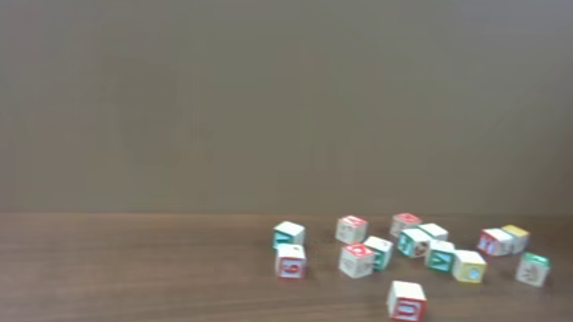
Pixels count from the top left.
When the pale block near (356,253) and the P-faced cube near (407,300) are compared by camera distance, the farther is the pale block.
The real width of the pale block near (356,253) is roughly 42mm.
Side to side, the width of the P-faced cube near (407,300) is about 39mm.
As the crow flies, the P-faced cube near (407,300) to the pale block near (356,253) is 96mm.
